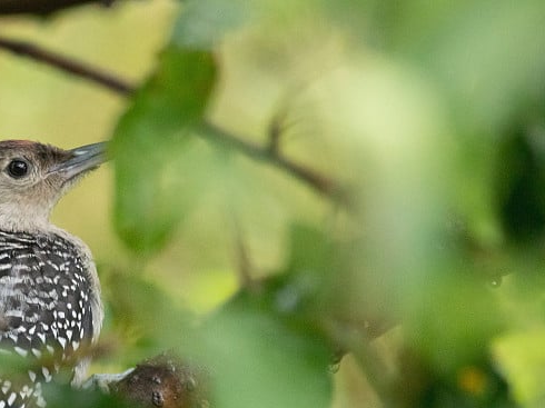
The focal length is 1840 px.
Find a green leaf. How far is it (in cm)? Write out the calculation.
Pixel: (158, 149)
Endpoints: (134, 249), (185, 49)
Apparent size = sqrt((185 - 134)^2 + (249 - 49)^2) = 206 px
True size: about 8.3 cm
Distance = focal length * true size / apparent size = 1840 * 8.3 / 206 = 74.1 cm
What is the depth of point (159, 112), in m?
0.746
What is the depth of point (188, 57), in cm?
75.5
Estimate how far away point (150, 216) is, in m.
0.738
